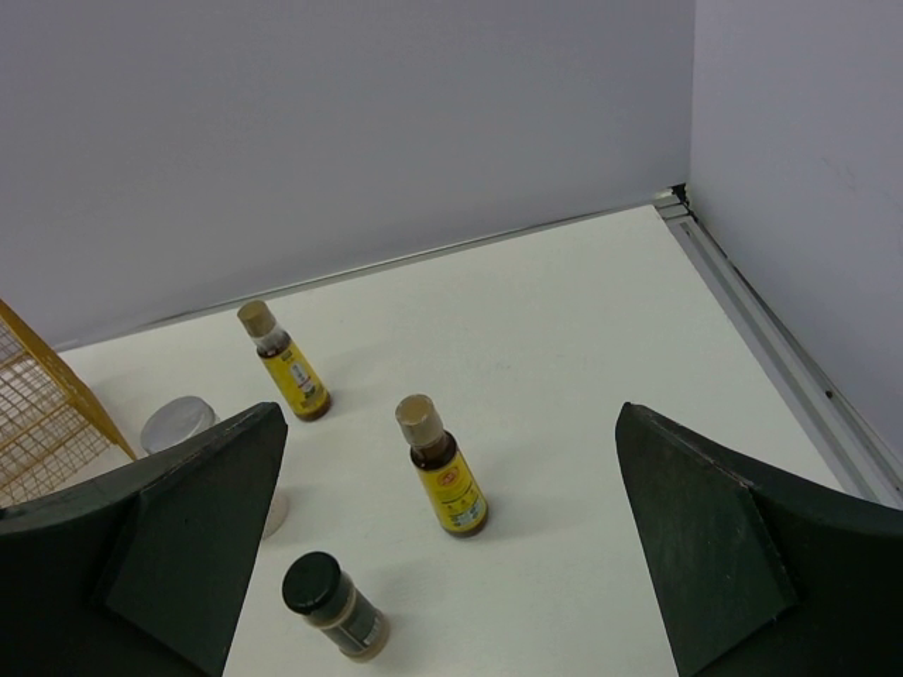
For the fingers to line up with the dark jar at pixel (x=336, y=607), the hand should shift 7.2 cm left.
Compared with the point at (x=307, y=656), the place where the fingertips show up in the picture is higher.
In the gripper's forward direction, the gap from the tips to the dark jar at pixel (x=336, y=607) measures 2.0 cm.
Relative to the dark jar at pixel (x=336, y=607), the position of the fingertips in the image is higher.
